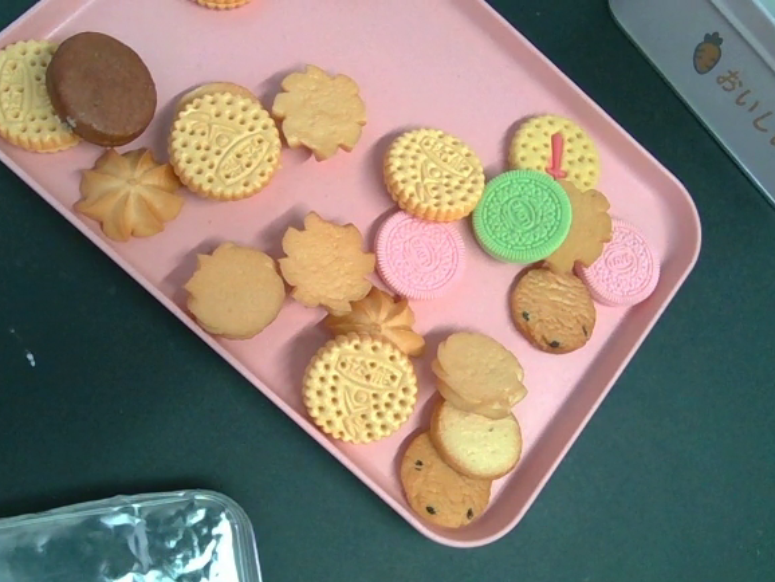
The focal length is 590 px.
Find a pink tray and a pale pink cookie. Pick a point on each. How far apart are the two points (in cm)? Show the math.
Pink tray: pixel (448, 70), depth ~ 29.2 cm
Pale pink cookie: pixel (622, 275), depth ~ 28.3 cm
Offset across the image ~ 13.3 cm
Depth offset = 29.2 - 28.3 = 0.9 cm
Distance = sqrt(offset across the image**2 + depth offset**2) = sqrt(13.3**2 + 0.9**2) = 13.3 cm
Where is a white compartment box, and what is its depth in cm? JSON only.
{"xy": [764, 61], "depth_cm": 27.7}
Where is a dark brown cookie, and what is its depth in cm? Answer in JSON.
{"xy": [101, 83], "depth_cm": 23.4}
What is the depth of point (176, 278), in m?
0.25
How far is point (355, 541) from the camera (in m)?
0.25
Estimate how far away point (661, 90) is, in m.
0.32
